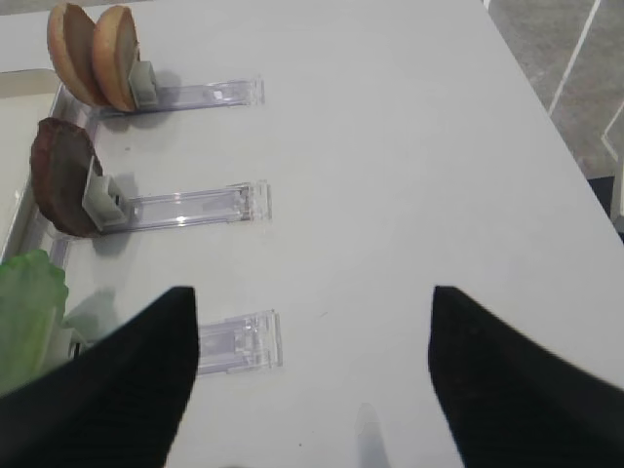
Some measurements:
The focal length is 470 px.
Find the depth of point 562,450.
63 millimetres.
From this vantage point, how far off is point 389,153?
439 millimetres.
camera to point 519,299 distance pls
346 millimetres.
